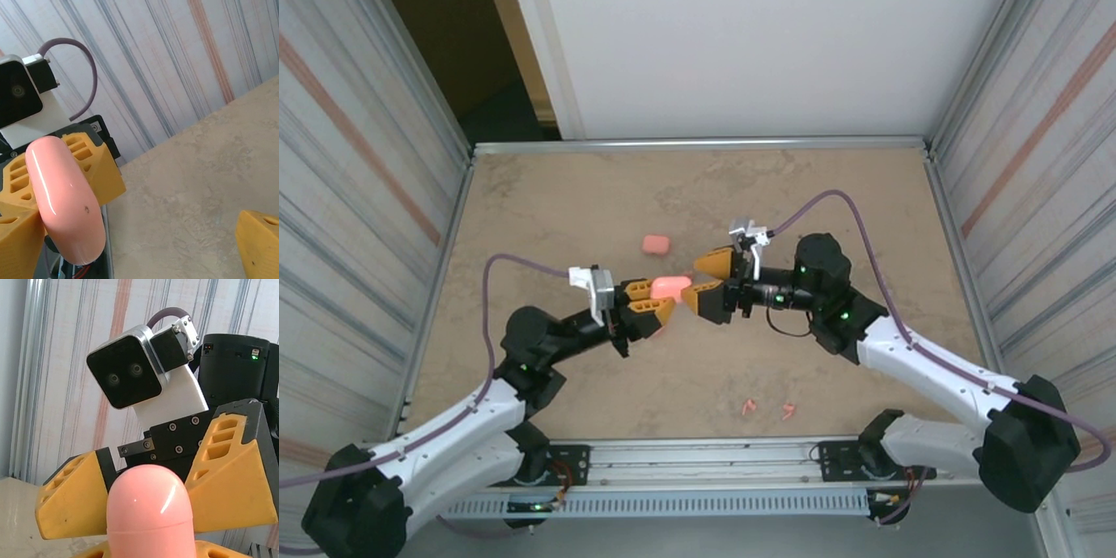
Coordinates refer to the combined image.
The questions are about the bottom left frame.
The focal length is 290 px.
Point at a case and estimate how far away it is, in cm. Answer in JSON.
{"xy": [152, 525], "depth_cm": 6.3}
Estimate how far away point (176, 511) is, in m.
0.066
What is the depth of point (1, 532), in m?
0.580
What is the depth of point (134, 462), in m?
0.213
